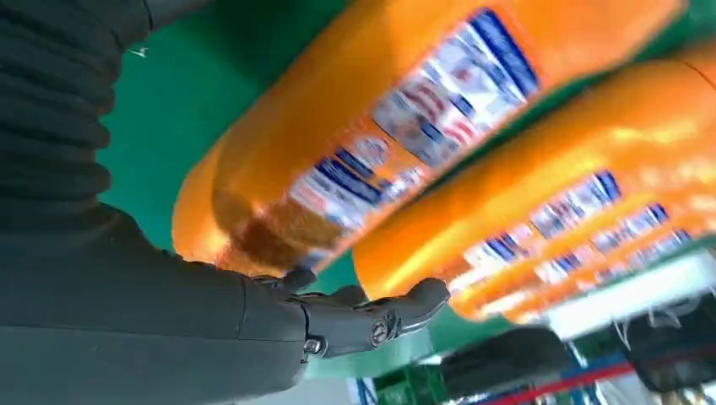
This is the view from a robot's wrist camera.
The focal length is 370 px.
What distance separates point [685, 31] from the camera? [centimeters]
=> 21.7 cm
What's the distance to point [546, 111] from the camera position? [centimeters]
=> 24.2 cm
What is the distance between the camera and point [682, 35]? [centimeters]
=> 21.8 cm
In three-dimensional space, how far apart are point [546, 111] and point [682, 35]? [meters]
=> 0.084 m
